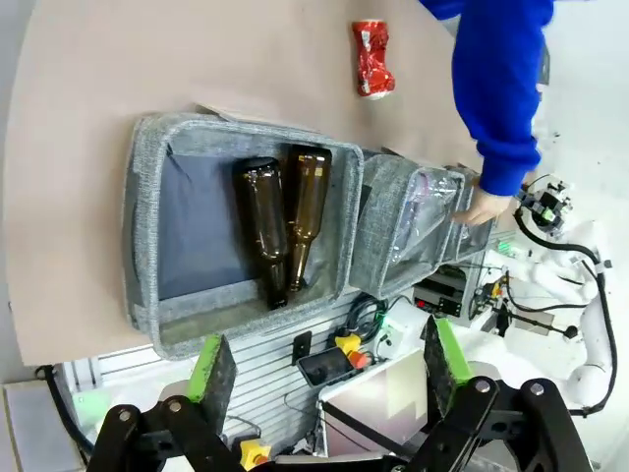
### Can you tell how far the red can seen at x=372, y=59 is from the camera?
19.0 in

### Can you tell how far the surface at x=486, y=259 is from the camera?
79.6 in

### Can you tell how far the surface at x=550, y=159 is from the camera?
115.8 in

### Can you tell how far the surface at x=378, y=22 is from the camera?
17.7 in

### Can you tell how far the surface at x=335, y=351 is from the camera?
32.8 in

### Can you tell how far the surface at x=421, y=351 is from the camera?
50.0 in

